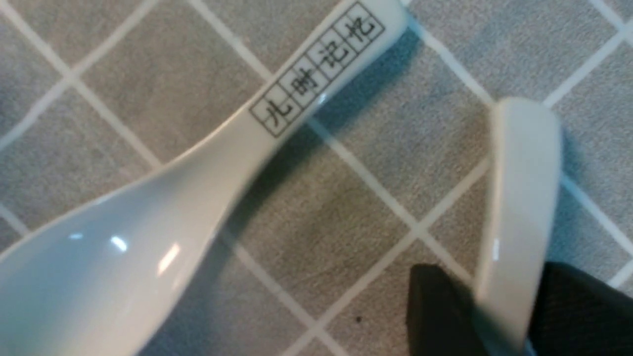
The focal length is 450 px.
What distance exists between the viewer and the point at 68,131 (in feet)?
0.382

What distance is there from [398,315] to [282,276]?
3.2cm

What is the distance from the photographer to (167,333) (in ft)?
0.378

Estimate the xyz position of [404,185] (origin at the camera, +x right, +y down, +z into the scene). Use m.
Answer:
(0.020, 0.000, 0.116)

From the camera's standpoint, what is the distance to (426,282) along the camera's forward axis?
0.101 metres

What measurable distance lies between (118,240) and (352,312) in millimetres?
62

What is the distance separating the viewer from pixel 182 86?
0.116 m

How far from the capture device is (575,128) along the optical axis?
0.379 feet

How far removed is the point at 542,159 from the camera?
10.9 cm

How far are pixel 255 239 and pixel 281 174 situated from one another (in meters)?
0.018

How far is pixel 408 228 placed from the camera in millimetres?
116

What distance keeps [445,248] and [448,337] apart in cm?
3.3

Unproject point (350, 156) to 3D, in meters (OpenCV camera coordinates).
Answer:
(0.006, -0.008, 0.116)

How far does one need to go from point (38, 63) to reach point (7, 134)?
2.0 cm

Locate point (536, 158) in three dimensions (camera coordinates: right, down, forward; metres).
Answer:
(0.051, -0.007, 0.109)

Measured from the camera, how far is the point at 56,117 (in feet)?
0.382

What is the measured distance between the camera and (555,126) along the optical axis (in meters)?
0.113

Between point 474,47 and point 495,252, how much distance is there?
52 millimetres
